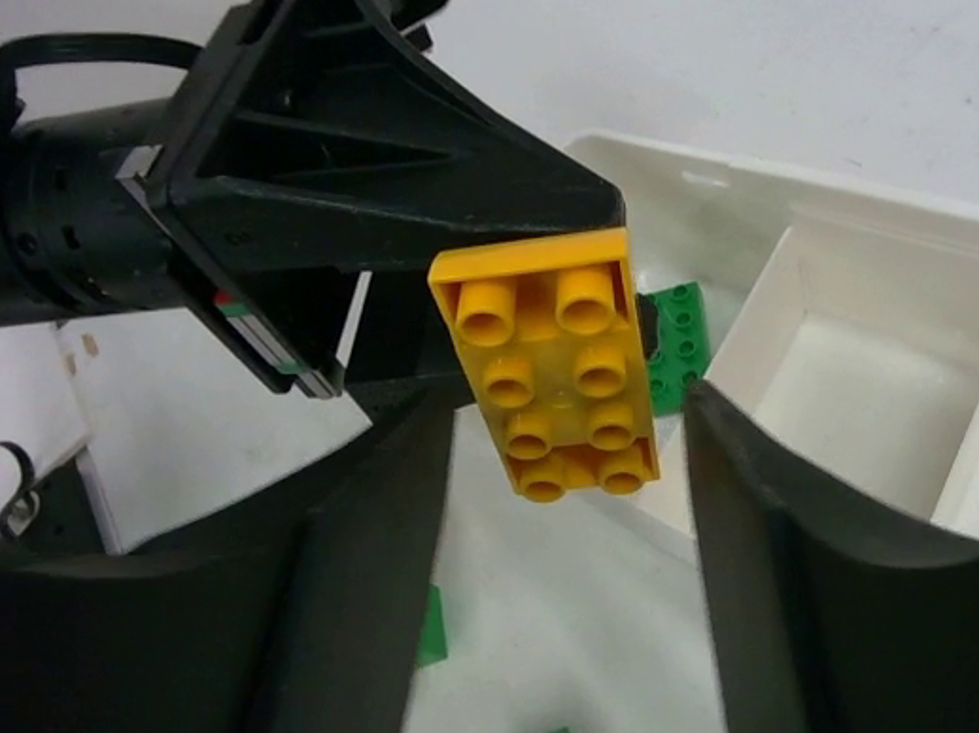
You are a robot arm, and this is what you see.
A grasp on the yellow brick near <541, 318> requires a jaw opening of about 3.1 cm.
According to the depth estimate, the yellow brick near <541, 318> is 12.9 cm from the camera.
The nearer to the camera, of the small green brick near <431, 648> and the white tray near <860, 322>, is the small green brick.
